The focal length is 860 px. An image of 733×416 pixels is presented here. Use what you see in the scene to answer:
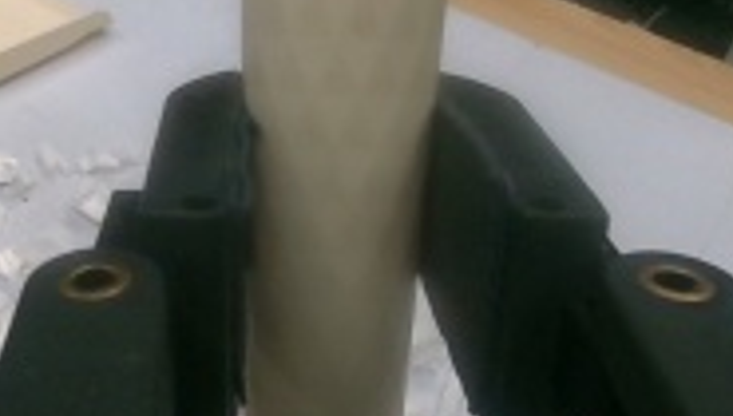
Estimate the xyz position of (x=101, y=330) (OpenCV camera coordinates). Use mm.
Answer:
(-21, 9, 66)

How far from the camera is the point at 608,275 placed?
77mm

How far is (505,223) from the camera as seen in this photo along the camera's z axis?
7.8 cm

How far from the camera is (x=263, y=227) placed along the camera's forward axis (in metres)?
0.096

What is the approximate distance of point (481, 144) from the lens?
8.7cm

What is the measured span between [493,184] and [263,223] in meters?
0.027

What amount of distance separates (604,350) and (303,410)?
40 millimetres

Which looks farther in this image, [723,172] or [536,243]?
[723,172]

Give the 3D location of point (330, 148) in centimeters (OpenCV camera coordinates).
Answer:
(-0.4, -0.6, 9.0)

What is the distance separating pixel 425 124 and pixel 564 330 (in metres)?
0.026

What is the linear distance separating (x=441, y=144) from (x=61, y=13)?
39.4cm

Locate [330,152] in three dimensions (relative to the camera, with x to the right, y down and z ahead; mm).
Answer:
(-4, -6, 90)

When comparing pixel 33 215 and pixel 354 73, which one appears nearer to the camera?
pixel 354 73

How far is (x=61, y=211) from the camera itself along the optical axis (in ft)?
1.107

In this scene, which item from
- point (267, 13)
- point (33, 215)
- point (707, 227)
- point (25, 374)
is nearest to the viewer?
point (25, 374)

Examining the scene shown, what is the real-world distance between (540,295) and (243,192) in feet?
0.093

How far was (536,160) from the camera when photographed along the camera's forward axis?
0.284 ft

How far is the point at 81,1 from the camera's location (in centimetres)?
45.2

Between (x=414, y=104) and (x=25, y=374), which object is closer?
(x=25, y=374)

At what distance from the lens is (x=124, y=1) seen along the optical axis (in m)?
0.459

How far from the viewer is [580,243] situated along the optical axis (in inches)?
3.10

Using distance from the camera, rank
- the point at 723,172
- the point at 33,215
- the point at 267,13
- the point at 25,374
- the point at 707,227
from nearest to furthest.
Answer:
the point at 25,374 → the point at 267,13 → the point at 33,215 → the point at 707,227 → the point at 723,172
